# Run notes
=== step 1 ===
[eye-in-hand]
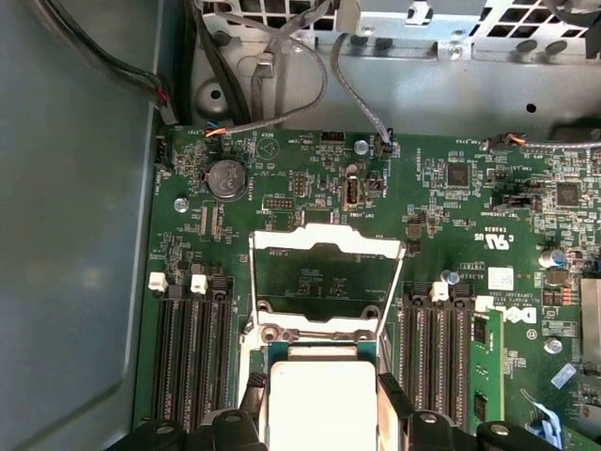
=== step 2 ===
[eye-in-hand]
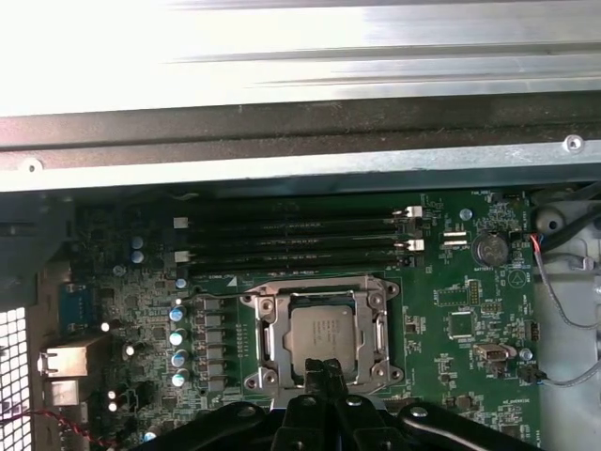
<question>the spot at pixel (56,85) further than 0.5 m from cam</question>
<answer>No</answer>
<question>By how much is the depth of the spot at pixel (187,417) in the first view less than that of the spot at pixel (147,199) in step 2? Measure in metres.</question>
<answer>0.046 m</answer>
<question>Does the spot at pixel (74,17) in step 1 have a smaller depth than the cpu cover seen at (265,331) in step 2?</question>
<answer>Yes</answer>
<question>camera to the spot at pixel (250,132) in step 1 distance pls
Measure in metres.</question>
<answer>~0.201 m</answer>
